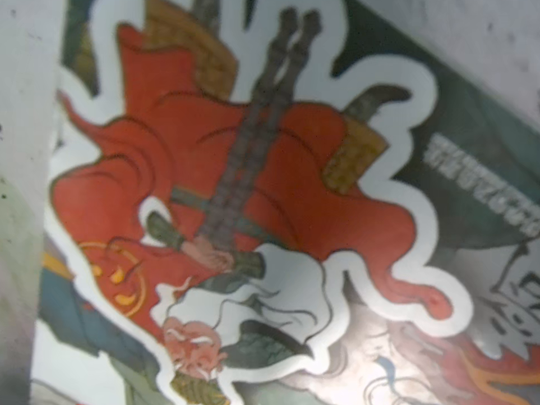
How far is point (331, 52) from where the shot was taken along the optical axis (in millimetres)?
82

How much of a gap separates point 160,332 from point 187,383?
19 mm

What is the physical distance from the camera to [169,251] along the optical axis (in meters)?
0.115

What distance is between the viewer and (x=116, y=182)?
0.384ft

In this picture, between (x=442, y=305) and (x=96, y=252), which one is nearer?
(x=442, y=305)

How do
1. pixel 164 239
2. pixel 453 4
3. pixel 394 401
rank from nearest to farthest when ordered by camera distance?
pixel 453 4 < pixel 394 401 < pixel 164 239

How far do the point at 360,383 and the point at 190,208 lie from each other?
61 millimetres

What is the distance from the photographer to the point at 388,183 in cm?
7.9

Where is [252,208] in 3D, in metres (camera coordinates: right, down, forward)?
(-0.003, 0.002, 0.098)

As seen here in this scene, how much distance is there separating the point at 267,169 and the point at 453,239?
0.148 ft

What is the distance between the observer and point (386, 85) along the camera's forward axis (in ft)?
0.250

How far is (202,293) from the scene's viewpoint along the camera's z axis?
0.114 m

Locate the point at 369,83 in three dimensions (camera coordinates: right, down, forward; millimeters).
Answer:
(21, -22, 78)

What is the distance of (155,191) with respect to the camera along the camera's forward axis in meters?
0.112

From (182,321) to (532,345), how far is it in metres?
0.097

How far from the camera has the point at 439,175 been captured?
2.89 inches

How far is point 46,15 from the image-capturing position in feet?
0.417

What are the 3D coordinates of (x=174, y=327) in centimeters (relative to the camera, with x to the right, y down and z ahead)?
(-2.7, 3.6, 12.3)

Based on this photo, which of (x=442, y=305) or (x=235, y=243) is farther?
(x=235, y=243)

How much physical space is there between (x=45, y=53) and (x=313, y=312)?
10.0 centimetres

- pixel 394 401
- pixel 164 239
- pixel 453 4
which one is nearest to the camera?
pixel 453 4

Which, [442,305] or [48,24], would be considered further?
[48,24]
